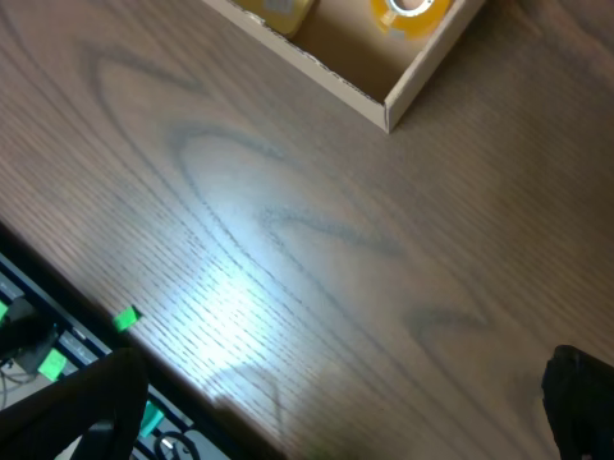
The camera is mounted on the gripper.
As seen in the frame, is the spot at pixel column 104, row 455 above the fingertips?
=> no
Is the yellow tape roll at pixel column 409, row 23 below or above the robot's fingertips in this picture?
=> above
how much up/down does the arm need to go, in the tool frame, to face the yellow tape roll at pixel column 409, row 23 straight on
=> 0.081 meters up
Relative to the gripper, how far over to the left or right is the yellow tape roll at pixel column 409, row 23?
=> 0.046 meters to the right
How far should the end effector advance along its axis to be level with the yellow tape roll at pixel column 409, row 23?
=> ~0.239 meters
